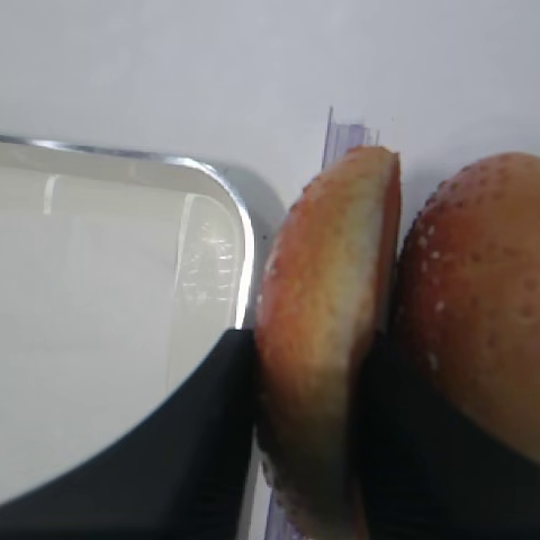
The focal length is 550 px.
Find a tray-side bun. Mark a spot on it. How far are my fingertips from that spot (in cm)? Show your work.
Where the fingertips would meet: pixel (301, 365), depth ≈ 12.2 cm
Tray-side bun: pixel (329, 267), depth ≈ 9.7 cm
Forward = object depth - fingertip depth = 9.7 - 12.2 = -2.5 cm
Right of the fingertips ≈ 0.5 cm
Down from the fingertips ≈ -2.3 cm
Straight-line distance = √(forward² + right² + down²) = √((-2.5)² + 0.5² + (-2.3)²) = 3.4 cm
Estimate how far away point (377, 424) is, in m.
0.091
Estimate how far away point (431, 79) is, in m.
0.199
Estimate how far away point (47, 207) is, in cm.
22.2
